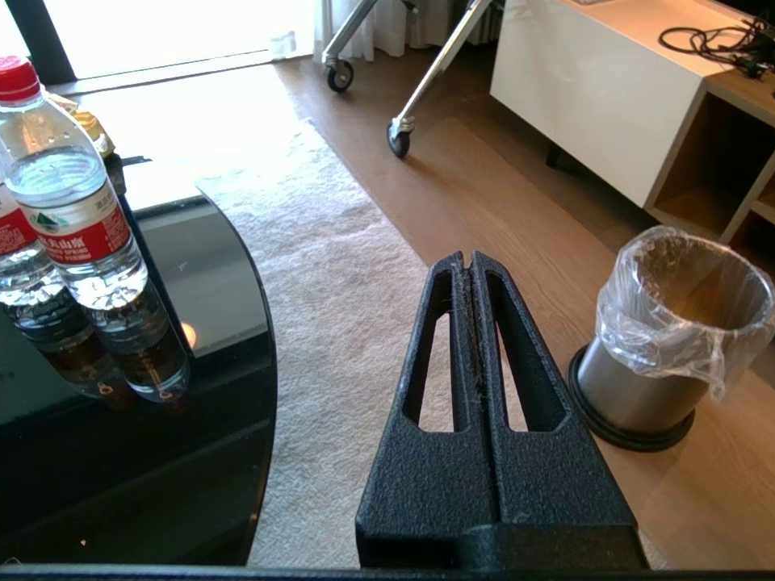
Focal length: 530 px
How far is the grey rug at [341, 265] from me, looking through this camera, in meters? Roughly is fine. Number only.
1.15
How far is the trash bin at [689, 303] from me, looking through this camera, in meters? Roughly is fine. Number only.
0.85
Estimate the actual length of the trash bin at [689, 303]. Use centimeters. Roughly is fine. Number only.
36
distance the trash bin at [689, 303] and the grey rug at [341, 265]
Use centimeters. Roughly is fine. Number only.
68
